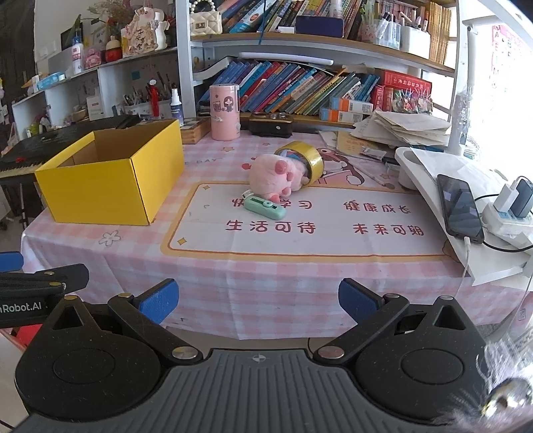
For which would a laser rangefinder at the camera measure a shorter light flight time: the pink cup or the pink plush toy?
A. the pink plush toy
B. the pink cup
A.
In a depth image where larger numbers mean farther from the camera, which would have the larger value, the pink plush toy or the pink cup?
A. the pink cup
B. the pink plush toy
A.
